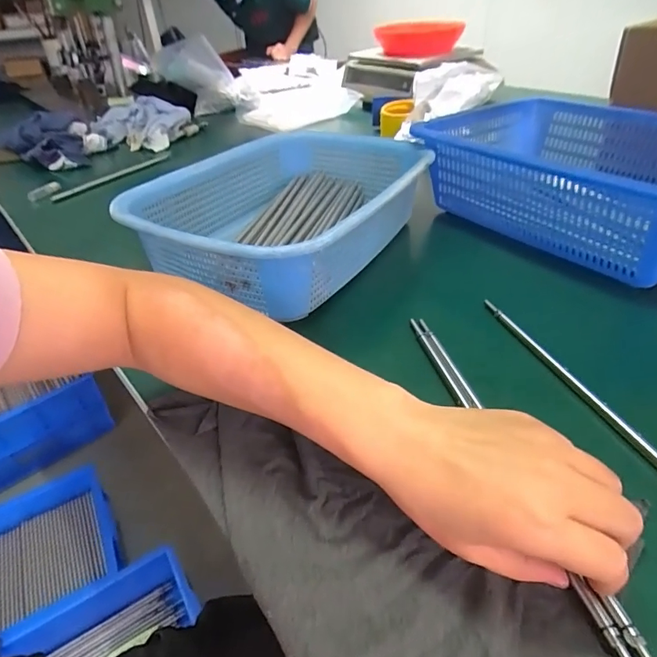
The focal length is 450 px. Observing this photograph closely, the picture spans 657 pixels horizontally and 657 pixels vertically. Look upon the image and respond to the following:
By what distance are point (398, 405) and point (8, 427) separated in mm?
1130

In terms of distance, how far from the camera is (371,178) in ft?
2.009

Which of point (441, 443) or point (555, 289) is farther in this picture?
point (555, 289)

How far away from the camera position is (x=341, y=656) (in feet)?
0.683

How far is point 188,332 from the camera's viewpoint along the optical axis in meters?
0.259

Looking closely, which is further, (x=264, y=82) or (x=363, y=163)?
(x=264, y=82)

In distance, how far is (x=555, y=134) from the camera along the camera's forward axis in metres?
0.631

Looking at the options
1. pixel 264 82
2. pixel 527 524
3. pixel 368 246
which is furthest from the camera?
pixel 264 82

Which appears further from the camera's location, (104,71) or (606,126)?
(104,71)

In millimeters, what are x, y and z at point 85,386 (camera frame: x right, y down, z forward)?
(-599, 144, 1117)

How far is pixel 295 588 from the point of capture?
0.234 meters

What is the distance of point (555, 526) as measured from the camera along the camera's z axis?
0.613 feet

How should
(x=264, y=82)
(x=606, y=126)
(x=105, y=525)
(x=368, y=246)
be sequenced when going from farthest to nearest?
(x=264, y=82) → (x=105, y=525) → (x=606, y=126) → (x=368, y=246)

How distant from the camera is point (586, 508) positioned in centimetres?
19.5

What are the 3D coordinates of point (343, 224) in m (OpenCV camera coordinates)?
(0.013, -0.088, 0.385)

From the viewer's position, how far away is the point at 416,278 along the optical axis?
26.46 inches

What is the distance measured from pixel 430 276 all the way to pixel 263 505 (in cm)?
45.7

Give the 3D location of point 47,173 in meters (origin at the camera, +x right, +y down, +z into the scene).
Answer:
(-0.478, -0.264, 0.771)

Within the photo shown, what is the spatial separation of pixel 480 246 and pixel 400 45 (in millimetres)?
568

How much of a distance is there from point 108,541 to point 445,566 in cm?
89.5

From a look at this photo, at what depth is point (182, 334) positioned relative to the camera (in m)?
0.259

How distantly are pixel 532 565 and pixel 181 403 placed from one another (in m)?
0.249

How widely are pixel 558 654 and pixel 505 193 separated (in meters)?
0.450
